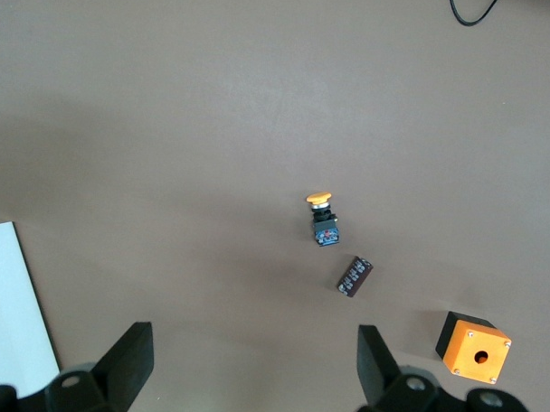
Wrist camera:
Find out if the orange box at (x=474, y=349) is farther than 24 centimetres from the camera
True or false?

True.

So how far away from us is the spot at (x=67, y=185) in this picture in cm?

57.6 centimetres.

Can you tell how far the black block at (x=354, y=276) is from the camera in cm?

55.5 centimetres.

What's the depth to the orange-capped button at (x=322, y=219) in cm?

54.4 centimetres.

How far off is the spot at (x=118, y=4) from the black block at (x=354, y=276) in cm?

55.3 centimetres.

Range to the spot at (x=419, y=45) in cm?

52.2 centimetres.

